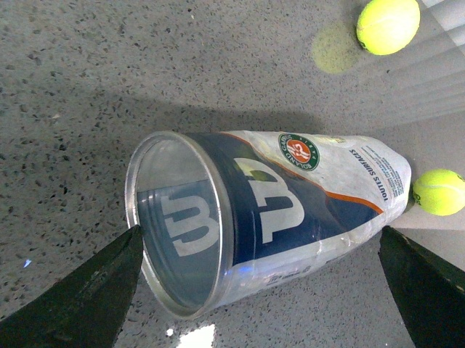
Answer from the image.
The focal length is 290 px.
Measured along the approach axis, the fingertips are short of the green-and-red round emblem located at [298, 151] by 79 mm.
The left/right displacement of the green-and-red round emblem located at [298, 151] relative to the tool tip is 30 mm right.
